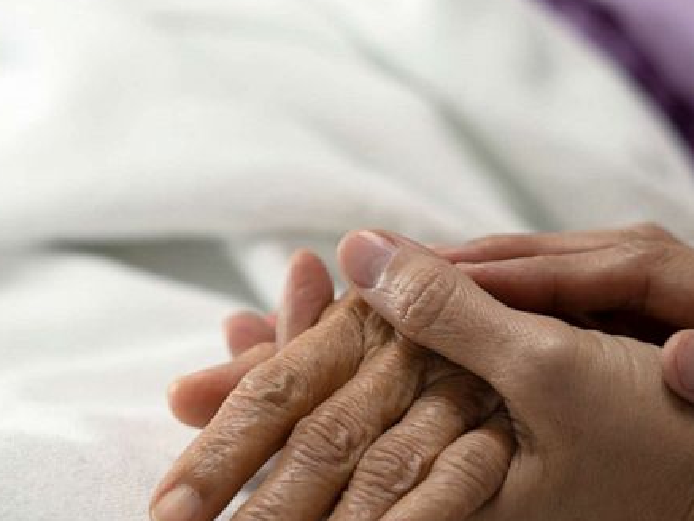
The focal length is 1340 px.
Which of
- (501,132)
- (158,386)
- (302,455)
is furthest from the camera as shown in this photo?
(501,132)

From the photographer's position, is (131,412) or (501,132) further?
(501,132)

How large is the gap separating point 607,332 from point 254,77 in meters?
0.29

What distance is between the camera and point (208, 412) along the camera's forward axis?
0.54 m

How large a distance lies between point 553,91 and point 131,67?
0.25m

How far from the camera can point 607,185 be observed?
752 millimetres

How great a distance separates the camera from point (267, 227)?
68 centimetres

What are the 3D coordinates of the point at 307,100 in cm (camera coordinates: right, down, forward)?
(-2, -9, 76)

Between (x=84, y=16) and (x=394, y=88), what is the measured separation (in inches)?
7.9

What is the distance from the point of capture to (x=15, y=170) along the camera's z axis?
725 millimetres

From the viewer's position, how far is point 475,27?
2.69ft

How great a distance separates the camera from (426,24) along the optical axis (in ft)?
2.65

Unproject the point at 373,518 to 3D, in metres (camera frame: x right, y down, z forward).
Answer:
(0.01, 0.09, 0.48)

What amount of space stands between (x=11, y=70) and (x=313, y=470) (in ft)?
1.51

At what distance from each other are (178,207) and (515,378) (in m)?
0.25

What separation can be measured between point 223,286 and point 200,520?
0.83 feet

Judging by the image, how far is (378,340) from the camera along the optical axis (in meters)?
0.55

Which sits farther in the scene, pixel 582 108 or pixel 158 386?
pixel 582 108

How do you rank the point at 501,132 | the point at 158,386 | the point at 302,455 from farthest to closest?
1. the point at 501,132
2. the point at 158,386
3. the point at 302,455

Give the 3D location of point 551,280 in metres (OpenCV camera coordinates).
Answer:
(0.08, 0.01, 0.55)

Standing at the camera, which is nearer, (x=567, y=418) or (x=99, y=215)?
(x=567, y=418)

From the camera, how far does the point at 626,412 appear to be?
499mm

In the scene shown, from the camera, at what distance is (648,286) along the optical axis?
55cm
